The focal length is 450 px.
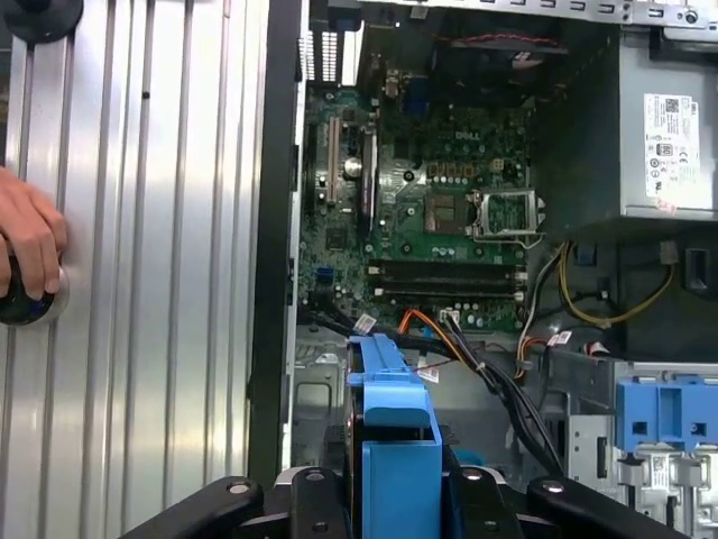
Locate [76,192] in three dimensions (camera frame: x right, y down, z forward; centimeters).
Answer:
(-28.9, -8.6, 45.4)

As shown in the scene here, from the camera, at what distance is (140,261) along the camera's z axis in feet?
1.501

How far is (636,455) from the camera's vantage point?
12.13 inches

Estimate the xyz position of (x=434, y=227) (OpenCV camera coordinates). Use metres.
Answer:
(0.079, -0.050, 0.455)

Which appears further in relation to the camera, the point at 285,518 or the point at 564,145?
the point at 564,145

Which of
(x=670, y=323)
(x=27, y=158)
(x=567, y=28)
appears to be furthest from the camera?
(x=27, y=158)

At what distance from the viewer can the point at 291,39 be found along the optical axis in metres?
0.297

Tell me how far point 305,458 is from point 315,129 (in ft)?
1.091

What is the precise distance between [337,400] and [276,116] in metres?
0.287

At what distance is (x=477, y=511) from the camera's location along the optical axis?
0.098m

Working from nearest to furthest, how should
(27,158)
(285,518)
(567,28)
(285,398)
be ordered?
(285,518), (285,398), (567,28), (27,158)

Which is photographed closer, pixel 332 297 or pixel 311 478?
pixel 311 478

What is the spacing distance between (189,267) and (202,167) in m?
0.106

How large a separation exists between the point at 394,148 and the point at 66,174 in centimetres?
34.0

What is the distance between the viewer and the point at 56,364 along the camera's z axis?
44.0cm

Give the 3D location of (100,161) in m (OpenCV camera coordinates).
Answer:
(-0.269, -0.120, 0.461)

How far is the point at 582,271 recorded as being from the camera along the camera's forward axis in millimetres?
474

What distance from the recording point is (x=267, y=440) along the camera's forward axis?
28.1cm

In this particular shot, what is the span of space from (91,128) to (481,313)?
1.468 feet

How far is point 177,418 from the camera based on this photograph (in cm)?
44.7

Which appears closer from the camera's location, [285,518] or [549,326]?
[285,518]

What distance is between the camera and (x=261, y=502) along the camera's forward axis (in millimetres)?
107

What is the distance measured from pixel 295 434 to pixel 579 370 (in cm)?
27.2
